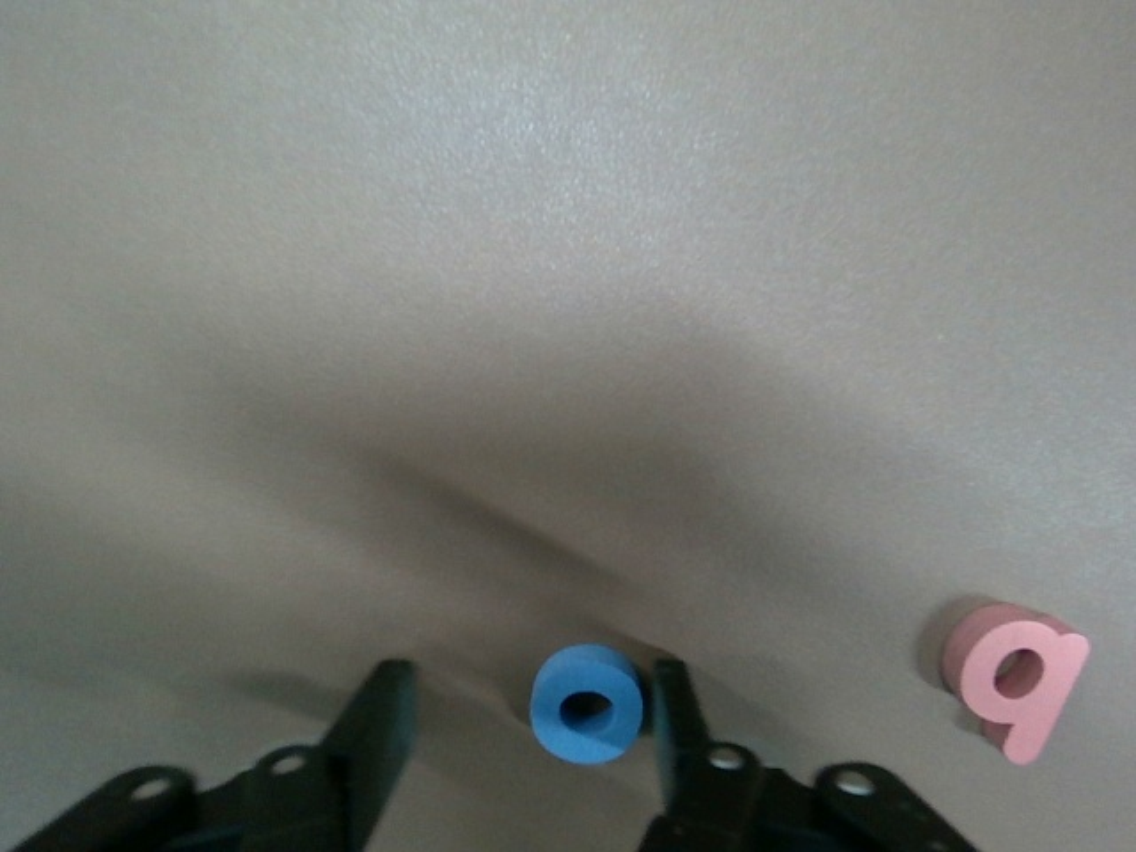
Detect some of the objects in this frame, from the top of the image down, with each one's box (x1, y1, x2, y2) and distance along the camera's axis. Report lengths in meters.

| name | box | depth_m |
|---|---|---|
| pink foam number nine | [943, 604, 1090, 765] | 0.153 |
| blue foam ring | [529, 644, 644, 765] | 0.154 |

